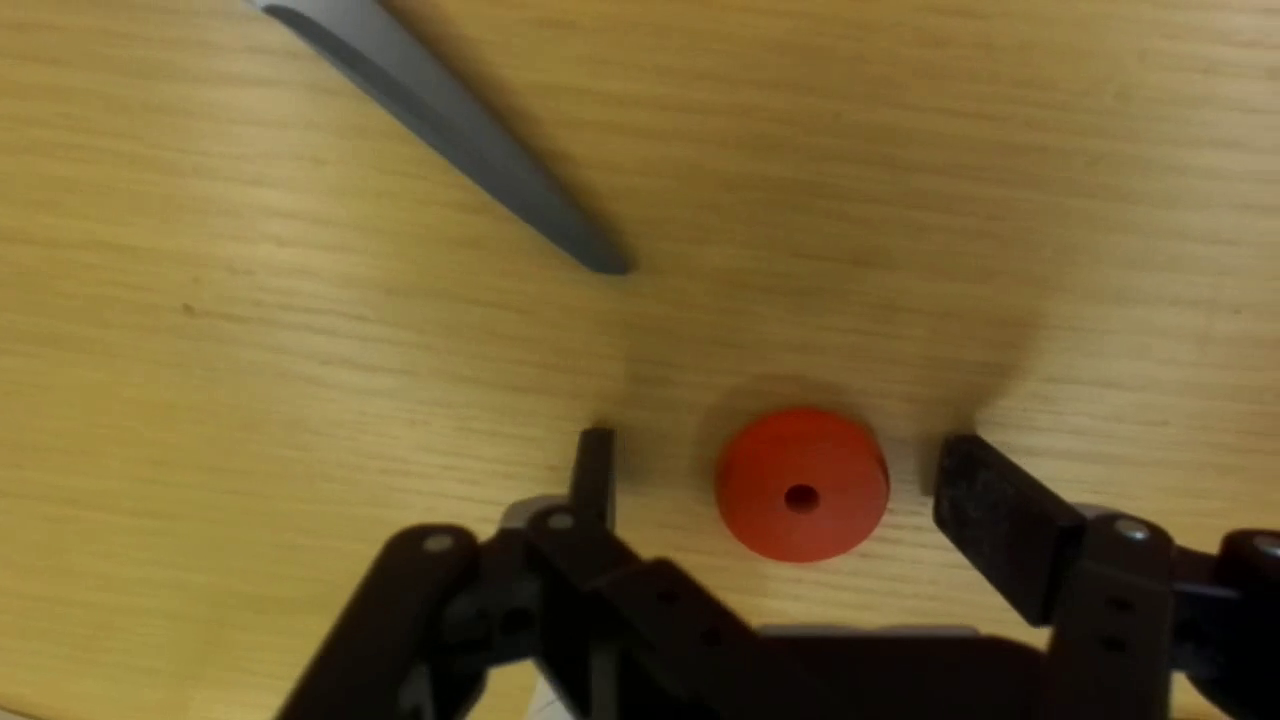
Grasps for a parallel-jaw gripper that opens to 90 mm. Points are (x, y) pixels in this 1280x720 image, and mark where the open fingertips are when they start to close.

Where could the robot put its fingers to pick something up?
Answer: [[772, 584], [835, 367]]

